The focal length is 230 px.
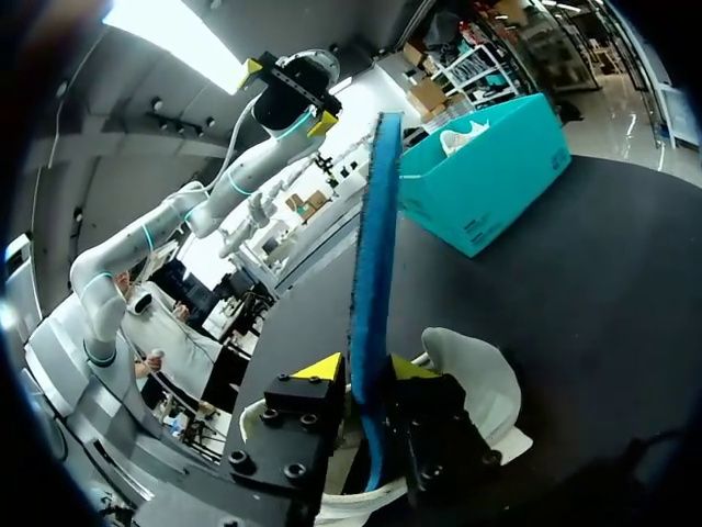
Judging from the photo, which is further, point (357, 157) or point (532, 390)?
point (357, 157)

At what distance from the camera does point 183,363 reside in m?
0.84

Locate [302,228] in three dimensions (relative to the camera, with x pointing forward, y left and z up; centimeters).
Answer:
(431.4, 124.6, 80.7)

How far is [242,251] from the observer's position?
1896 millimetres

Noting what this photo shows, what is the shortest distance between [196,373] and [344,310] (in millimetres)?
1046

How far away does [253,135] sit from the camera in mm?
3715

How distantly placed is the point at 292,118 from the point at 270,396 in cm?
33.5

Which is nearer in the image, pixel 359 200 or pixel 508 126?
pixel 508 126

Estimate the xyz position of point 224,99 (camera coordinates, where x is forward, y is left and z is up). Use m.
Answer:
(2.420, 2.305, 2.775)

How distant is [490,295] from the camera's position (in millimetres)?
241

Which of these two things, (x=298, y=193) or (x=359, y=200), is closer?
(x=359, y=200)

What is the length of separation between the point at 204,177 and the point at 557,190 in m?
5.63

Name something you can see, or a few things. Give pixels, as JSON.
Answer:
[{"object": "insole", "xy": [373, 253]}]

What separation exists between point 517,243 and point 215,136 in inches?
188.89

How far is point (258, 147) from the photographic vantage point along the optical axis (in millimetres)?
444

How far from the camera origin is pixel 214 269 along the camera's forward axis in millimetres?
4690

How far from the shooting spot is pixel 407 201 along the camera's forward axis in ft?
1.42

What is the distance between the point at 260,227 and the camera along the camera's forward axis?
165.3cm
